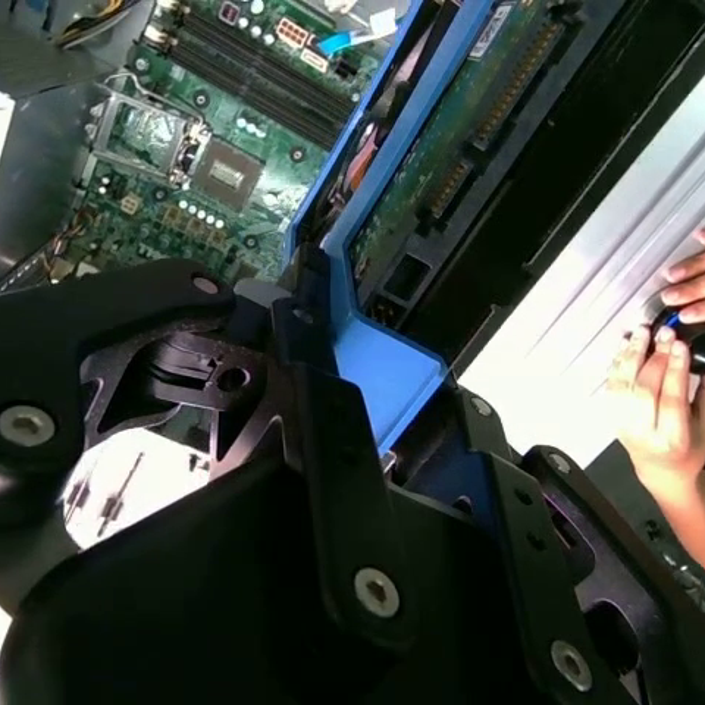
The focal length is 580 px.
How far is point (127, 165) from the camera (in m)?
0.411
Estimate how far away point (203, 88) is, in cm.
39.0
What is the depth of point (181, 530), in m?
0.069
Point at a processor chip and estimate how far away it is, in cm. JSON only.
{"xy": [228, 175], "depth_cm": 41.8}
